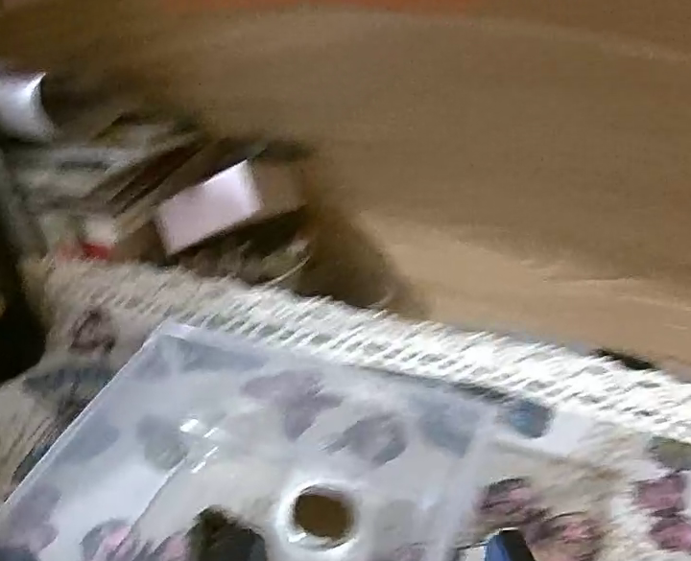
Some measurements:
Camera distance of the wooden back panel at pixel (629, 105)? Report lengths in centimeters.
Close to 31.0 cm.

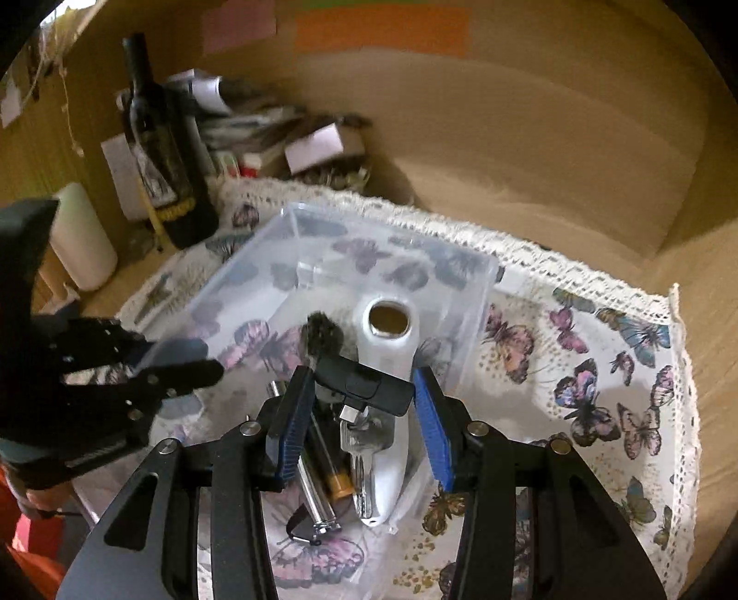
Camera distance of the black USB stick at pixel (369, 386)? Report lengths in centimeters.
Close to 11.8 cm.

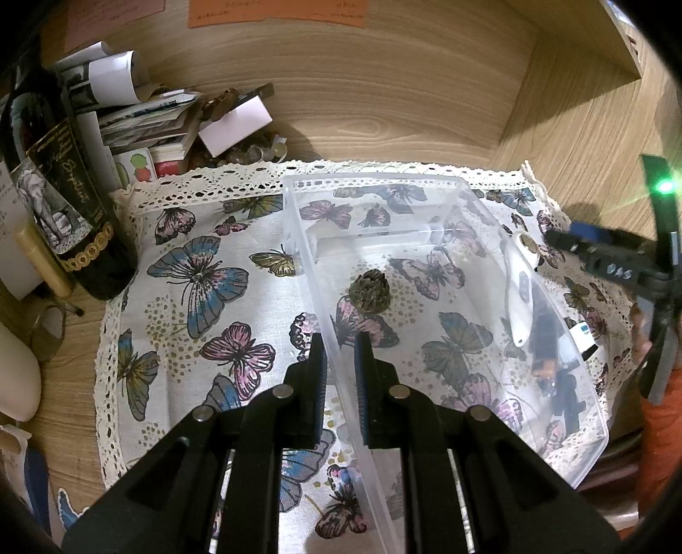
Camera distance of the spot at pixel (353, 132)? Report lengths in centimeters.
Close to 33.5 cm.

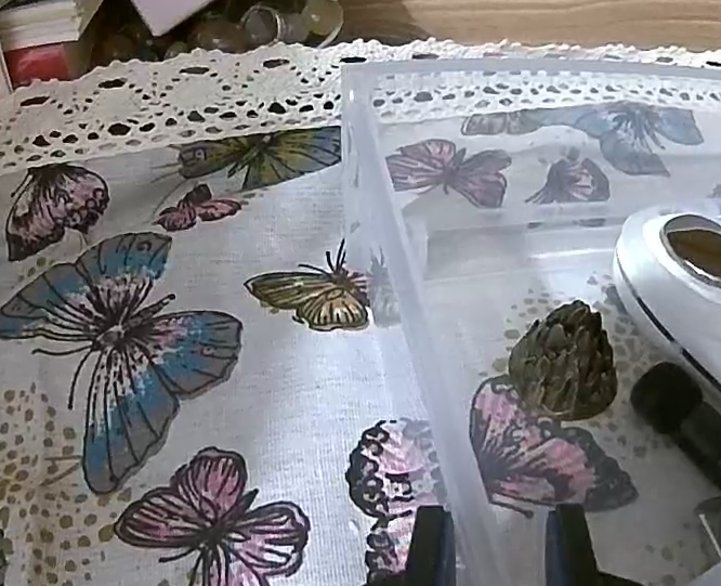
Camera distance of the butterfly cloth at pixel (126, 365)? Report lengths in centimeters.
Close to 20.1 cm.

